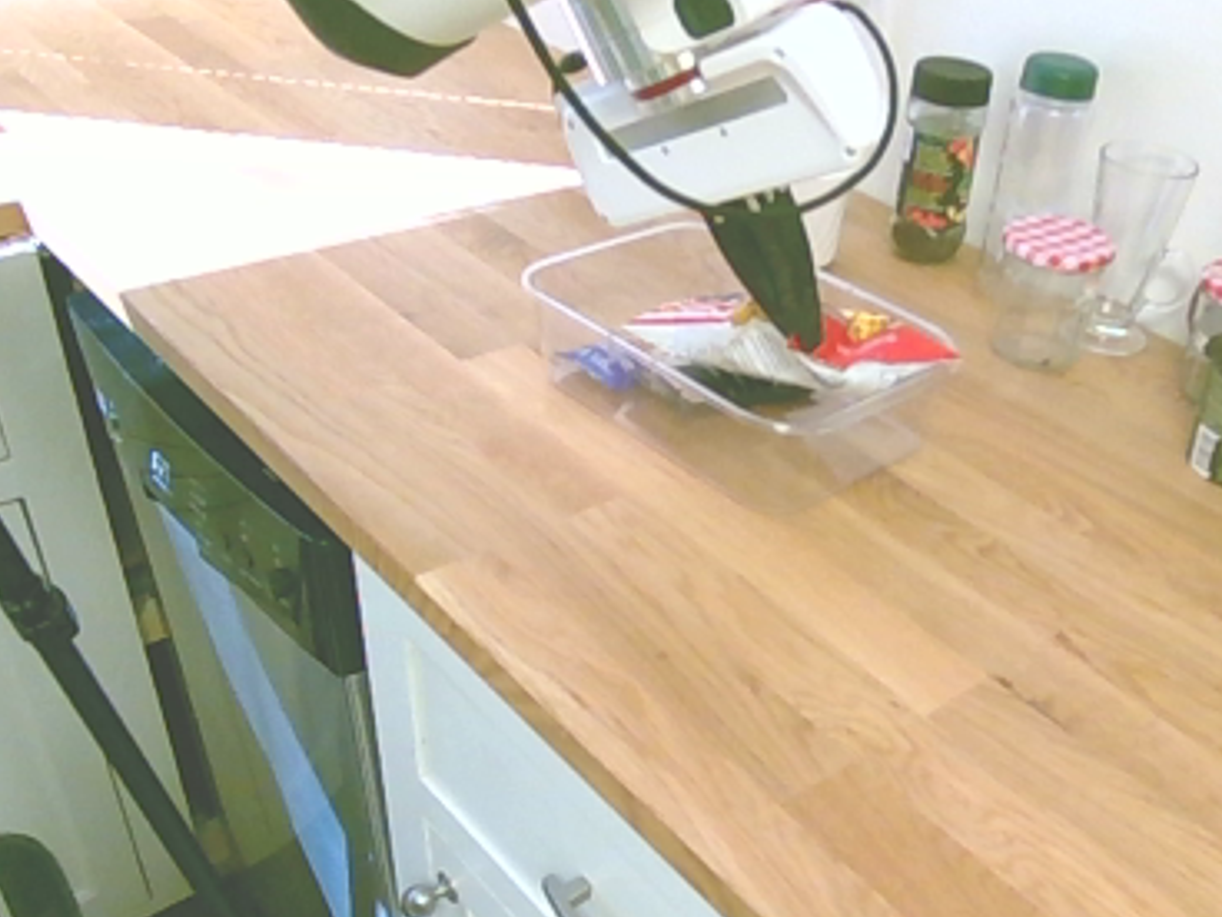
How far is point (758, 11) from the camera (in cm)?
58.9
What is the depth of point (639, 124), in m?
0.69
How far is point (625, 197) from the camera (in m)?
0.73
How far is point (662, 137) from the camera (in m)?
0.69
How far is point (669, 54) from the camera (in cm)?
62.3
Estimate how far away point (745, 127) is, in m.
0.65
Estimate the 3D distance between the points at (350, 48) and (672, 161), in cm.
18.8
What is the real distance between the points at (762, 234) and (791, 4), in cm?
12.2
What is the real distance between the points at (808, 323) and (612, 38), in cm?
18.3
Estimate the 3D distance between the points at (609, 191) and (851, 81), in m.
0.18
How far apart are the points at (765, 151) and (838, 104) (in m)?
0.06
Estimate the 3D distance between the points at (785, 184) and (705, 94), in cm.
6.3
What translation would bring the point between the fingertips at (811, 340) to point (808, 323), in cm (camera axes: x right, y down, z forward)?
-0.2, -0.6, -1.7
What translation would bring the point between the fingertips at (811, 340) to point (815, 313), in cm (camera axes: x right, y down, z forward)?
0.2, -1.2, -1.4
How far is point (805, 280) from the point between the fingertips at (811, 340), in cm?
3.9
